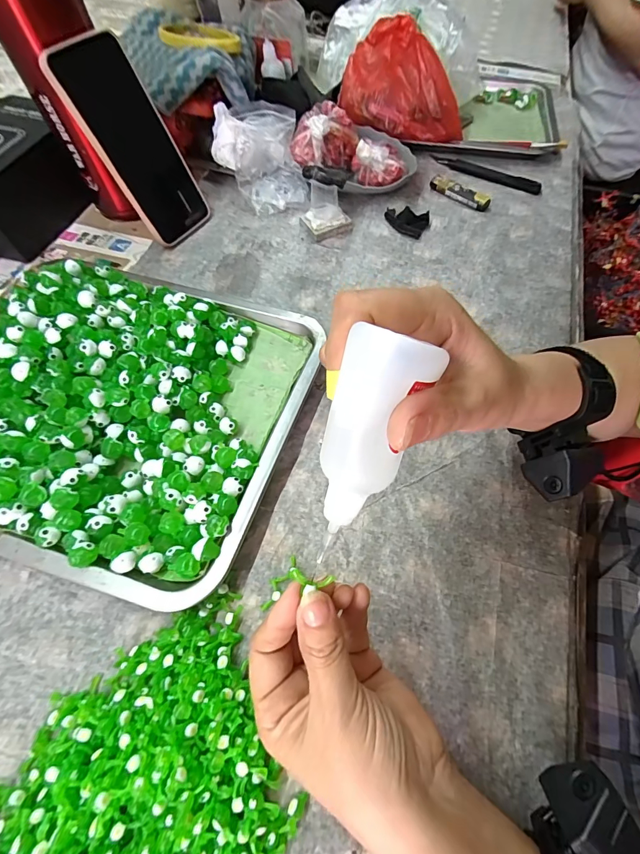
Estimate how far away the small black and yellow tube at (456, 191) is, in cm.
48.6
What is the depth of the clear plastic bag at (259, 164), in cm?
46.6
